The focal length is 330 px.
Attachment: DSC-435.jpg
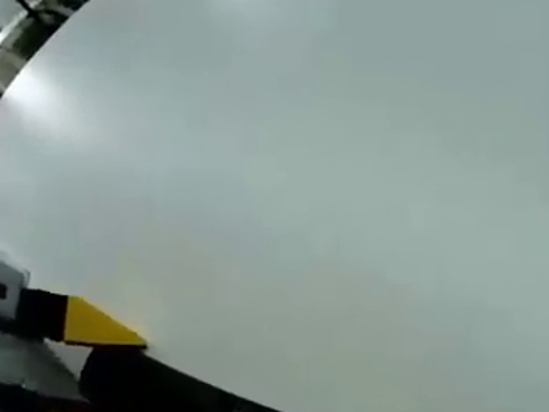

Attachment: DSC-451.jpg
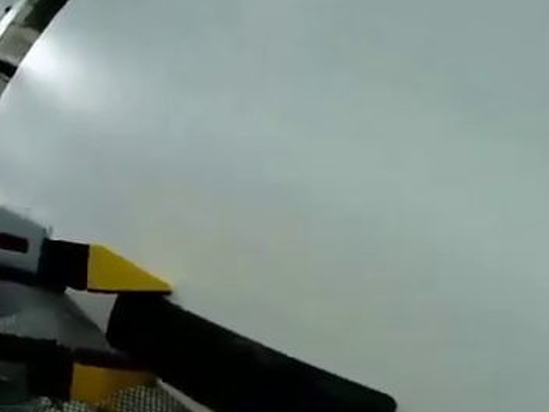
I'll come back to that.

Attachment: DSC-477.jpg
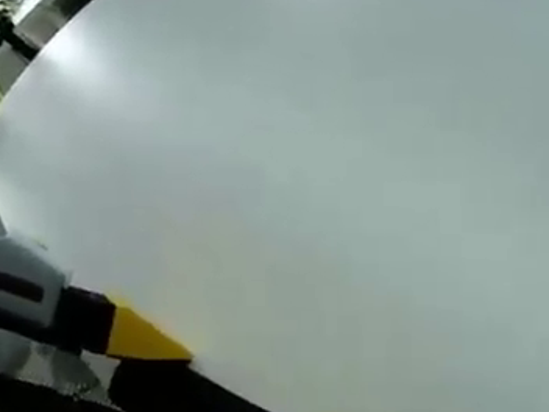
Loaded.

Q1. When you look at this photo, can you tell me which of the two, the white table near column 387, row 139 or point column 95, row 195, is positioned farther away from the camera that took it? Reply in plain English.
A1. I'd go with point column 95, row 195.

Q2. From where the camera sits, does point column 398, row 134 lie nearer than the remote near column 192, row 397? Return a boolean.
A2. False

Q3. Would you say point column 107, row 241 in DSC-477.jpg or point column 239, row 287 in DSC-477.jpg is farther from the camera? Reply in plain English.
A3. Point column 107, row 241 in DSC-477.jpg is the more distant one.

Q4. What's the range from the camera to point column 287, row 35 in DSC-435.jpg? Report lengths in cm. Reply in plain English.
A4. About 24.4 cm from the camera.

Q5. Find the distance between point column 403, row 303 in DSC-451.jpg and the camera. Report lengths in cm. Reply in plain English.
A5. I'd estimate 12.6 cm.

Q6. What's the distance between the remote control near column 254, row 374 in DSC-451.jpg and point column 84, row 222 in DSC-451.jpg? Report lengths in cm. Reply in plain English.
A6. ~17.4 cm

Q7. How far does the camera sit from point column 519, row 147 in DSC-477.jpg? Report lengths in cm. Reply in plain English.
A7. 14.5 cm from the camera.

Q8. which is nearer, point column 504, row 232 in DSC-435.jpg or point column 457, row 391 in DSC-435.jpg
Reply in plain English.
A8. Should be point column 457, row 391 in DSC-435.jpg.

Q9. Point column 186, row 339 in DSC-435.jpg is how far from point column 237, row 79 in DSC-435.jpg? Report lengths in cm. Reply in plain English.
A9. Straight line: 18.1 cm.

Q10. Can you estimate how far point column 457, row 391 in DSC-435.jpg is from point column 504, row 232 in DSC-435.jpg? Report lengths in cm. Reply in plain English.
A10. Straight line: 7.7 cm.

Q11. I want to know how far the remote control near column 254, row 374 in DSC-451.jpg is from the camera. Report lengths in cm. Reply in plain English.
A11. Close to 12.4 cm.

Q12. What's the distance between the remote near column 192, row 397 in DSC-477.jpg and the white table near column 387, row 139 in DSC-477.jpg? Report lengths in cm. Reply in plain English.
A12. roughly 16.1 cm

